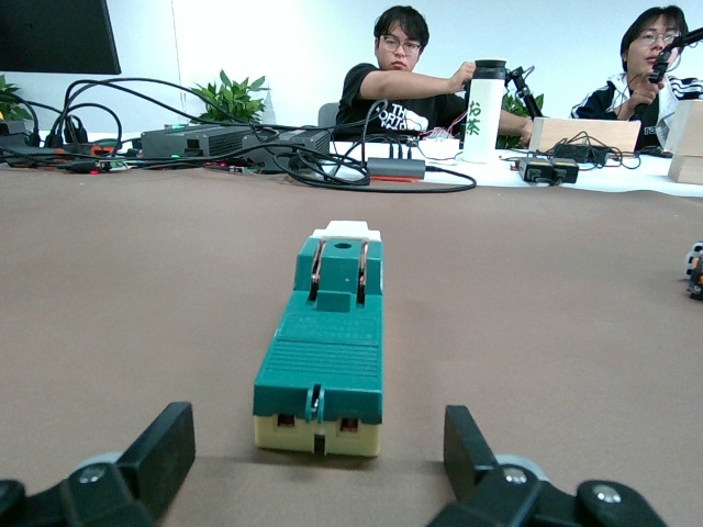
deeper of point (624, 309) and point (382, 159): point (382, 159)
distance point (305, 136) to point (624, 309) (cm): 58.6
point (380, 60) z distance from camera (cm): 162.3
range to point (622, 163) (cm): 102.0
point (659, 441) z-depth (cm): 16.2
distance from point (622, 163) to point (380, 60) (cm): 97.8
